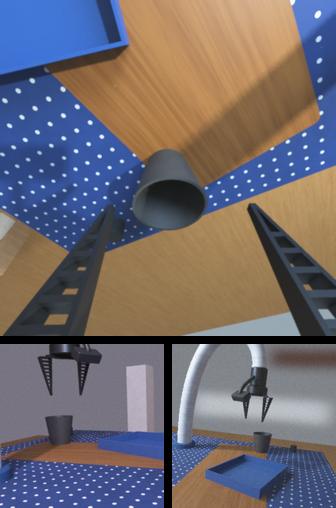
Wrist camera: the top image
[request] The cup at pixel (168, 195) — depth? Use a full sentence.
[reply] The distance between the camera and the cup at pixel (168, 195) comes out to 26.2 centimeters.
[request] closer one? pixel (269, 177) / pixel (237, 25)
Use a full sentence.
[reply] Checking pixel (269, 177) against pixel (237, 25), the one with less depth is pixel (237, 25).
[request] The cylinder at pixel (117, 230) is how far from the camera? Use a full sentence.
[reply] From the viewpoint of this photo, the cylinder at pixel (117, 230) is 30.9 centimeters away.
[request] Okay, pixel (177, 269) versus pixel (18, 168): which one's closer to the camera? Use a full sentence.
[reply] For pixel (177, 269) versus pixel (18, 168), closer to the camera is pixel (18, 168).
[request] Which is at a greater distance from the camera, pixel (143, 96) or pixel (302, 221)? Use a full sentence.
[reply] Between pixel (143, 96) and pixel (302, 221), the more distant from the lens is pixel (302, 221).
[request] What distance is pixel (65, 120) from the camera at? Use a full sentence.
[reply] Pixel (65, 120) appears at a camera distance of 22.4 centimeters.
